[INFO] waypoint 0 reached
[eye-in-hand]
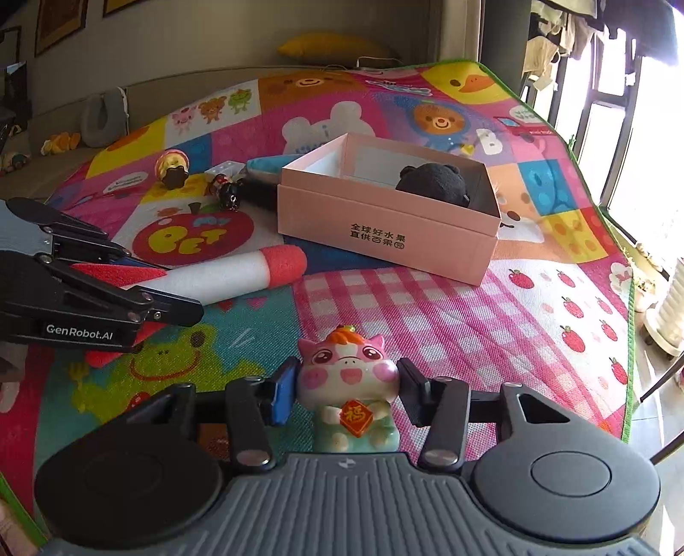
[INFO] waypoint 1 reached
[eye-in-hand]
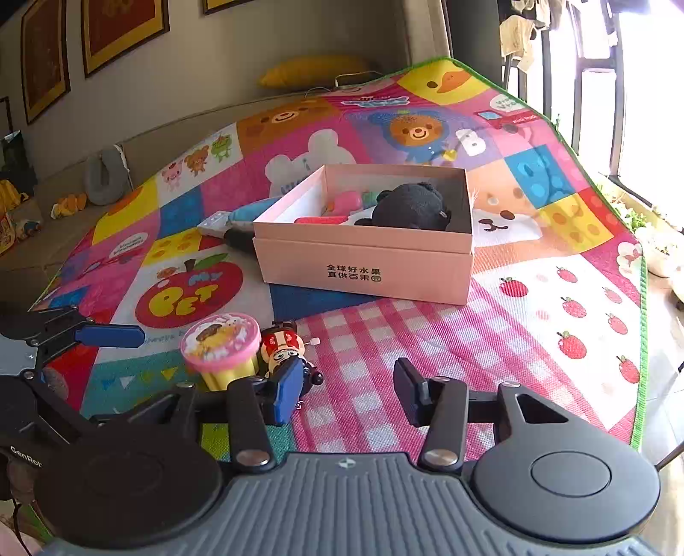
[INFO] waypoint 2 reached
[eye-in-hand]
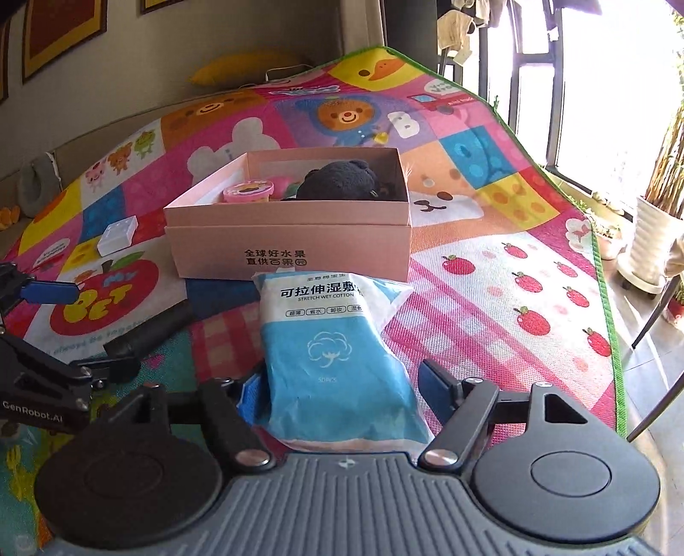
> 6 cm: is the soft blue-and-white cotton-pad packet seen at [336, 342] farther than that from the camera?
Yes.
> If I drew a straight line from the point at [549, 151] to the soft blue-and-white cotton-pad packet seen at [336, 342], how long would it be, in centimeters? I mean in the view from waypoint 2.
283.6
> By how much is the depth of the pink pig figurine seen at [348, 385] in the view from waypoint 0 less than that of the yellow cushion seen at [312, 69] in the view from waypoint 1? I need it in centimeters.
79.7
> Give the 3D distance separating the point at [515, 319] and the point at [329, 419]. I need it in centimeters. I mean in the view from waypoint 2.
16.6
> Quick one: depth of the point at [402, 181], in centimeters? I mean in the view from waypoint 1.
39.5
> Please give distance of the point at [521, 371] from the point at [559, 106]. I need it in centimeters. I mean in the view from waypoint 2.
269.3
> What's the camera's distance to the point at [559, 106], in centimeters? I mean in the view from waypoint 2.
178.4
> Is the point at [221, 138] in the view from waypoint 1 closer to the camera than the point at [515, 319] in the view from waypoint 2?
No.
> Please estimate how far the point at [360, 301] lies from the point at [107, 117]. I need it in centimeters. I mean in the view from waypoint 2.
161.0
